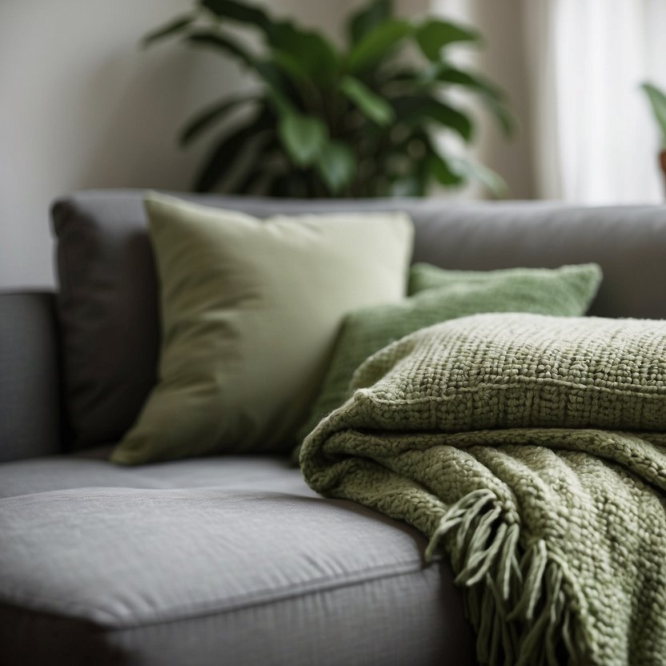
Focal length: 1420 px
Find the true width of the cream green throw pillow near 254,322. ~45 cm
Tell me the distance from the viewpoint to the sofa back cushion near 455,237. ~216 cm
